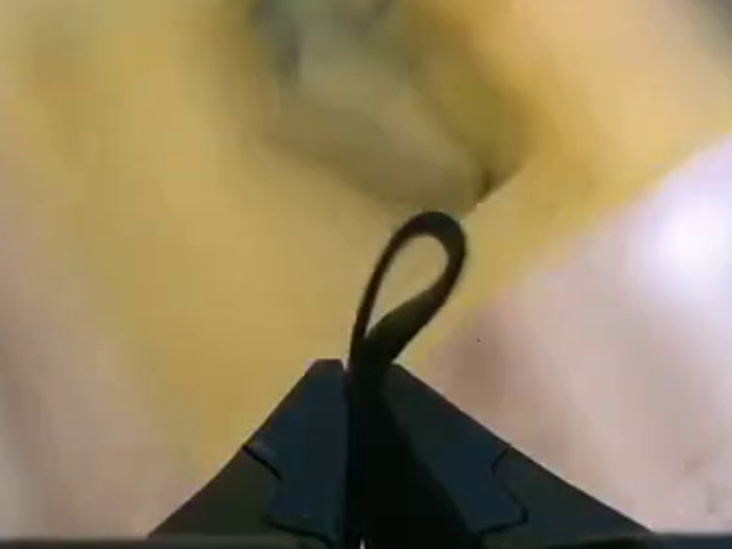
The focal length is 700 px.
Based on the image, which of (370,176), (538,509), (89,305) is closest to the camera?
(538,509)

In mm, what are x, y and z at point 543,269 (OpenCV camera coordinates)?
(74, -2, 307)

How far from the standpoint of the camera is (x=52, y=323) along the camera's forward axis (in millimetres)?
234

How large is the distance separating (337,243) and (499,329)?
0.07m

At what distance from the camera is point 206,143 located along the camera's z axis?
27.5 cm

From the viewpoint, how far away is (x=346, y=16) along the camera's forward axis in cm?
31.6

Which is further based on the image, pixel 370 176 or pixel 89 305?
pixel 370 176

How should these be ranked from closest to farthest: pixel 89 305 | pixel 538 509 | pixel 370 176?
pixel 538 509, pixel 89 305, pixel 370 176

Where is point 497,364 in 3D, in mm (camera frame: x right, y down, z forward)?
(52, 36, 285)

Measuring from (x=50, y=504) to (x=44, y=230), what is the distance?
95mm

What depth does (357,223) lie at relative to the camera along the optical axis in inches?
11.18

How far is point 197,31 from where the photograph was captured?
0.29 meters

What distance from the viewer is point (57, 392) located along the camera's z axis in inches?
8.95

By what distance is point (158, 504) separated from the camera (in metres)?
0.23

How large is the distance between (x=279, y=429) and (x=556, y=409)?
225mm

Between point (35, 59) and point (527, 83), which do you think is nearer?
point (35, 59)

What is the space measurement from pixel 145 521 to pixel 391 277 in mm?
128

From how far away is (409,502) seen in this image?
0.271 feet

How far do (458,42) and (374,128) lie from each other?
68 mm

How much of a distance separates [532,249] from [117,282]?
17.2cm

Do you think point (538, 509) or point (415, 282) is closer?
point (538, 509)

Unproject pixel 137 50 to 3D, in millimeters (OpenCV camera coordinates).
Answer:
(-93, -91, 279)

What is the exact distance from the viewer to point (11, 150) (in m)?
0.25
